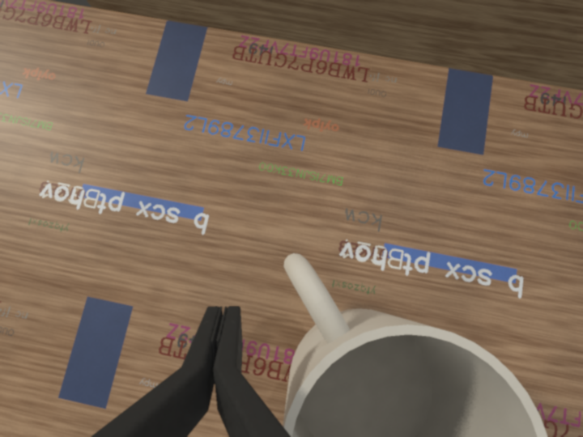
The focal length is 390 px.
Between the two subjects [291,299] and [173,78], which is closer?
[291,299]

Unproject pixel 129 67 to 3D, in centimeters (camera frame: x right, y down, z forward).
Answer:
(-10.7, -9.9, 25.8)

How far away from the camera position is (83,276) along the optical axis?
0.767ft

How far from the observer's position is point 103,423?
0.219m

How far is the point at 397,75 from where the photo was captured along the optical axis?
25.2cm

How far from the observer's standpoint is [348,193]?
239 millimetres

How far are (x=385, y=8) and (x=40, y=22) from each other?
0.551 m

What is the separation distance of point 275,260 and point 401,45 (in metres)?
0.649

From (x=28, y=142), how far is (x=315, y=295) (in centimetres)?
22.1

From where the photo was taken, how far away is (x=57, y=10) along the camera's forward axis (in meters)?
0.266

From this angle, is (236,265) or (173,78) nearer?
(236,265)

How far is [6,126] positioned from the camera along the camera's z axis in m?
0.252

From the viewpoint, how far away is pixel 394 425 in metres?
0.212

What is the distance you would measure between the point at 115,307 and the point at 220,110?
0.448 feet

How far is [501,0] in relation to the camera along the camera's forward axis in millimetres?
589

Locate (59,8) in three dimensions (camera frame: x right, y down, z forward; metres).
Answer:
(-0.158, -0.143, 0.267)
